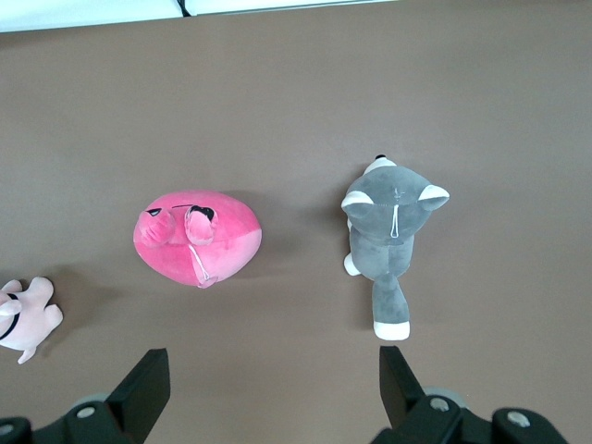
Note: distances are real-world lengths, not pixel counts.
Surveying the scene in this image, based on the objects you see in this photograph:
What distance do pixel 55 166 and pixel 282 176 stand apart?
405 millimetres

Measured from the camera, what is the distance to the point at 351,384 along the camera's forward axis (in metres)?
0.650

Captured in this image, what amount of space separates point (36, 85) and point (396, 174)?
2.080 feet

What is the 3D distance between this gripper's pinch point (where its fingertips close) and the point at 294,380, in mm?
539

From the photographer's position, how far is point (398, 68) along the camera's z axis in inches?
23.92

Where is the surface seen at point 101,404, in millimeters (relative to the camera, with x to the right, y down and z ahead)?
(-59, 54, 106)

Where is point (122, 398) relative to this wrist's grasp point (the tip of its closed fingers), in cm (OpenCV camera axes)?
(-4.5, -0.4, -5.0)

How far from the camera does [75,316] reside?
0.651 m

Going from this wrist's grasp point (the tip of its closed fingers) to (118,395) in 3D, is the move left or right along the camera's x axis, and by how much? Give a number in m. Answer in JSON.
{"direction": "left", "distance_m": 0.047}

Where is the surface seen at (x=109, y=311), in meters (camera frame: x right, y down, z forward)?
(-0.345, 0.160, 0.649)

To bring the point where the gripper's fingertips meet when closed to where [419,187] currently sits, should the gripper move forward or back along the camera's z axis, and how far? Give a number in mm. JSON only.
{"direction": "forward", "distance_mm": 302}

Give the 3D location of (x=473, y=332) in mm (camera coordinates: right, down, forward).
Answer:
(314, 196, 637)

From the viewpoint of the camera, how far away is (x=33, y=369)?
0.660 m

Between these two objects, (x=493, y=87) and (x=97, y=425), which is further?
(x=493, y=87)

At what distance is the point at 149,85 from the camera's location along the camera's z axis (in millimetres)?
619

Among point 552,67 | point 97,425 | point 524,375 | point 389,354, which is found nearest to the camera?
point 97,425

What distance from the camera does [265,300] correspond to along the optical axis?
64.2cm

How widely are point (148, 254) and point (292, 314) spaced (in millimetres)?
271

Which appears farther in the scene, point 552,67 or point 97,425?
point 552,67

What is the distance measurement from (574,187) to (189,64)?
2.299 feet

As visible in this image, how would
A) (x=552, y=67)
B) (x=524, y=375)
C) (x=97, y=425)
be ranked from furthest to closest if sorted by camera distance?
(x=524, y=375) > (x=552, y=67) > (x=97, y=425)

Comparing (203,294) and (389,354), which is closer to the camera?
(389,354)

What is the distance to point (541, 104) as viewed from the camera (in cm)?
60.5

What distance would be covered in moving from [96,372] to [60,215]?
29.5 centimetres

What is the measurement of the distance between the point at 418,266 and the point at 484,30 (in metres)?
0.416

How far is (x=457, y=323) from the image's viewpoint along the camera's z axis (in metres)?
0.637

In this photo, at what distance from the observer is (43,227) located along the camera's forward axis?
640mm
